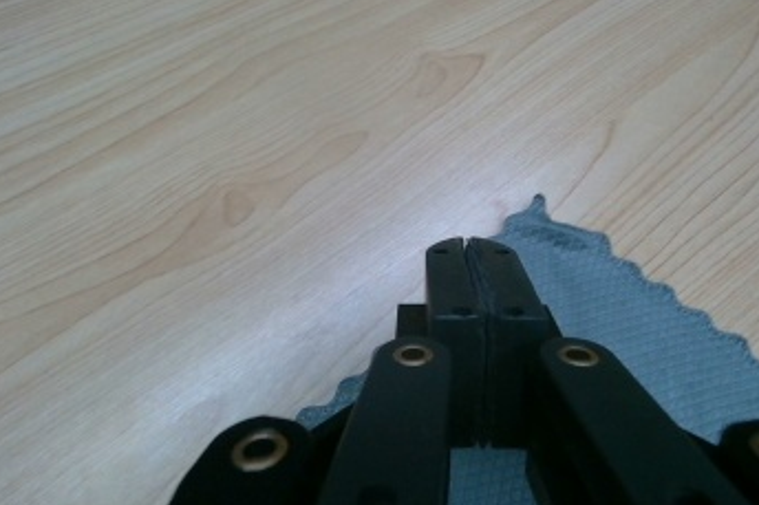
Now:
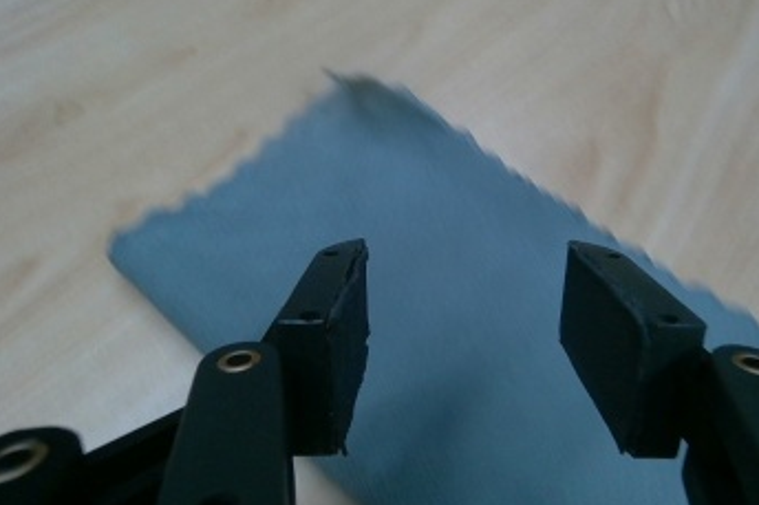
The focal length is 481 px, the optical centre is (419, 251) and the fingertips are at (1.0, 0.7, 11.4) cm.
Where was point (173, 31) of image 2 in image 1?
[340, 108]
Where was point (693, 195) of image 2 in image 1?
out of view
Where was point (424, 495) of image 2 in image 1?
out of view
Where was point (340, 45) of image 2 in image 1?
[525, 142]
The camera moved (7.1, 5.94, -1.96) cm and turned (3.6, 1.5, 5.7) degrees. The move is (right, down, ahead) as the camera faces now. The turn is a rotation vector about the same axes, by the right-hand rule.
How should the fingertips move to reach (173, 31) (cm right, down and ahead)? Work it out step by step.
In image 1: (340, 108)
Lens distortion: small
Without the rotation = (340, 108) rotated by (-3.6, -1.5, -5.7) degrees = (316, 149)
Shift in x = 316 − 173 = 143 px
Pixels from centre = 316 − 419 = -103 px
Depth = (focal length × move right − pixels from centre × move ahead) ÷ shift = (481 × 7.1 − (-103) × (-1.96)) ÷ 143 = (3415.1 − 201.88) ÷ 143 = 3213.22 ÷ 143 = 22.5 cm
Right of the camera ≈ -11.7 cm
Down from the camera ≈ -10.4 cm
Offset = (right, down, depth) − fingertips = (-11.7, -10.4, 22.5) − (1.0, 0.7, 11.4) = (-12.7, -11.1, 11.1) cm
Between the fingers? no
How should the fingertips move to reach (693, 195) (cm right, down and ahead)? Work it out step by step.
In image 1: out of view, so can't triangulate
Depth ≈ 18.0 cm
Right of the camera = (x − centre x) × depth ÷ focal length = (693 − 419) × 18.0 ÷ 481 = 10.3 cm
Down from the camera = (y − centre y) × depth ÷ focal length = (195 − 251) × 18.0 ÷ 481 = -2.1 cm
Offset = (right, down, depth) − fingertips = (10.3, -2.1, 18.0) − (1.0, 0.7, 11.4) = (9.3, -2.8, 6.6) cm
Between the fingers? no
